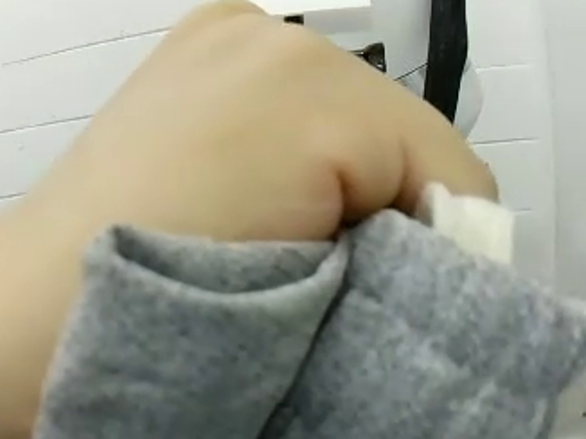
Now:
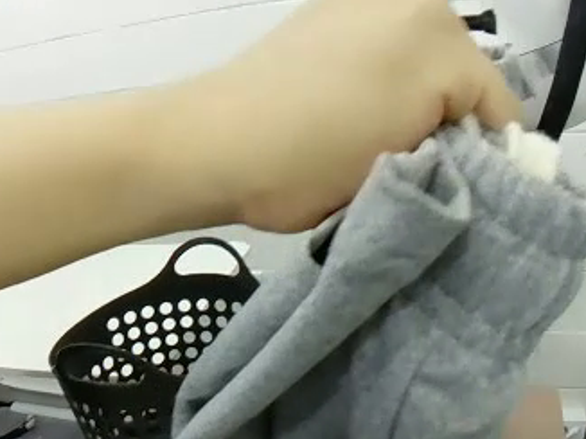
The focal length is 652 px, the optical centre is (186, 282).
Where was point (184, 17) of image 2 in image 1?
[63, 53]
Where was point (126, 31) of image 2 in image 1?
[5, 71]
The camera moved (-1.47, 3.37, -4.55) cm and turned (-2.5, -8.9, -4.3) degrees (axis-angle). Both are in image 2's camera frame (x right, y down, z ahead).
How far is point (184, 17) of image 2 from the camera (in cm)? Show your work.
Same point in image 1: (63, 53)
Lens distortion: too large to triangulate
Estimated depth: about 170.5 cm
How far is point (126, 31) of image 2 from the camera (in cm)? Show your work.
Same point in image 1: (5, 71)
Lens distortion: too large to triangulate
Estimated depth: about 177.8 cm
